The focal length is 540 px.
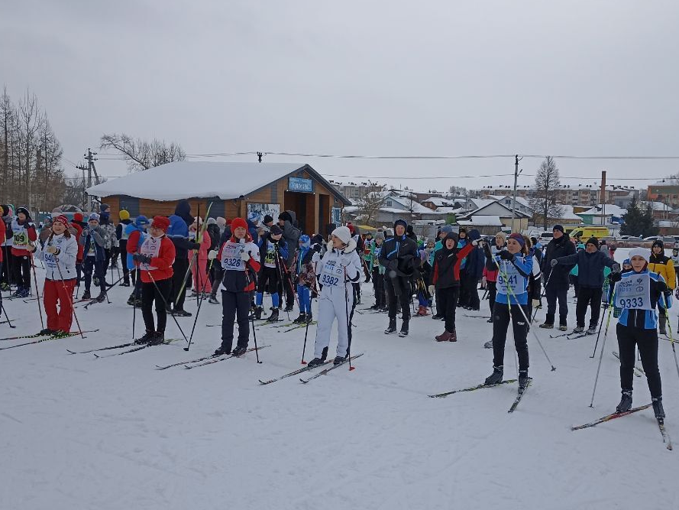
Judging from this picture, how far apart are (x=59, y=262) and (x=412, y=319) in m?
6.52

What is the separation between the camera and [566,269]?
10.4 m

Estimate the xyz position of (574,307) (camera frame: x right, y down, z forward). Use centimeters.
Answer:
(630, 141, 1410)

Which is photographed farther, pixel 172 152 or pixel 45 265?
pixel 172 152

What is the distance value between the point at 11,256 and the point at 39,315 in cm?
401

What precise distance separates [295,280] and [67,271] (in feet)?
13.4

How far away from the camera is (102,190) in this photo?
22730mm

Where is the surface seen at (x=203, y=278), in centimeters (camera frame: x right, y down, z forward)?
(-302, 53, 1247)

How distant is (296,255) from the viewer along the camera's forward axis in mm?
11287

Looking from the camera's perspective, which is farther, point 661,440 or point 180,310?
point 180,310

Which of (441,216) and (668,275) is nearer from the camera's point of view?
(668,275)

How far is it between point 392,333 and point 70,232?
5406 millimetres

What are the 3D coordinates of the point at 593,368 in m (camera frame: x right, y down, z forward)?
(3.71, 1.65, 7.65)

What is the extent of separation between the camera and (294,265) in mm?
11161

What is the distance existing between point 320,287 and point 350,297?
450mm

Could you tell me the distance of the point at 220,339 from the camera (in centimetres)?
876

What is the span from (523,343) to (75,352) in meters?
5.85

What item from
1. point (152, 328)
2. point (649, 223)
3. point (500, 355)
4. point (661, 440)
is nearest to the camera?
point (661, 440)

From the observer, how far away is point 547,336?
996 centimetres

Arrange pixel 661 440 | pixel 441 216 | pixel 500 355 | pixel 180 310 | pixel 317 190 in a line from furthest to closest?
pixel 441 216 → pixel 317 190 → pixel 180 310 → pixel 500 355 → pixel 661 440

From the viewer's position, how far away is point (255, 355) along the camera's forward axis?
7.85 meters

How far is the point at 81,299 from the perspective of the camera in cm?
1216

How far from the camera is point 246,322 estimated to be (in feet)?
25.3
